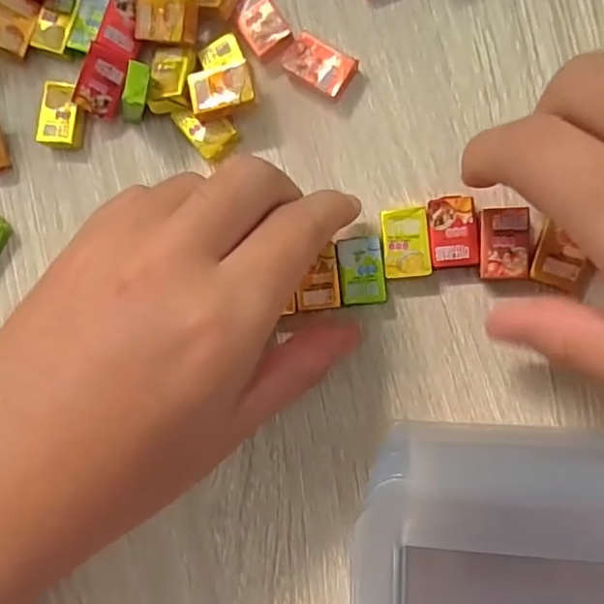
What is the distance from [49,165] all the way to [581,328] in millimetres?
219

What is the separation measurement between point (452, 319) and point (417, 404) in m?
0.034

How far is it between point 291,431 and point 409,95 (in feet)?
0.458

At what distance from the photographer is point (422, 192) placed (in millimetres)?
215

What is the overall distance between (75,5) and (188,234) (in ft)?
0.476

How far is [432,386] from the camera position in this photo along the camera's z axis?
0.694ft

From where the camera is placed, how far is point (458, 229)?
8.03 inches

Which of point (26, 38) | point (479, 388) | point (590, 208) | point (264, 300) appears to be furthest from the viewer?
point (26, 38)

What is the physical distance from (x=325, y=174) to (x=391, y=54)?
54 mm

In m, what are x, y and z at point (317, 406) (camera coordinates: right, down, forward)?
(0.006, 0.041, 0.220)

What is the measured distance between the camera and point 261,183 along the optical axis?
168mm

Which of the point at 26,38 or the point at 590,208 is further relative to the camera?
the point at 26,38

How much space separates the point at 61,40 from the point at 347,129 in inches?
5.05

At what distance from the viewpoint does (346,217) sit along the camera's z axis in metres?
0.193

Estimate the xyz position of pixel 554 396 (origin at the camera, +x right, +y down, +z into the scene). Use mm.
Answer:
(91, 34, 203)

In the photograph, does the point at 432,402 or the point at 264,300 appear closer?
the point at 264,300

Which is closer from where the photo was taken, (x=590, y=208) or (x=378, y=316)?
(x=590, y=208)

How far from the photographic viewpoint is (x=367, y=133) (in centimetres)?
22.0

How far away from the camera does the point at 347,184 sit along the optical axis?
0.221 meters

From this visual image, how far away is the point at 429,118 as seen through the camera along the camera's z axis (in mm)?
216

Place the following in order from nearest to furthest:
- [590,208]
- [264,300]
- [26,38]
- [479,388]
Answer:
[590,208] → [264,300] → [479,388] → [26,38]

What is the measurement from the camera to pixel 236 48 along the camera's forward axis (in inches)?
8.79

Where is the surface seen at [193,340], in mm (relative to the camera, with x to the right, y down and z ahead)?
(-28, 10, 147)
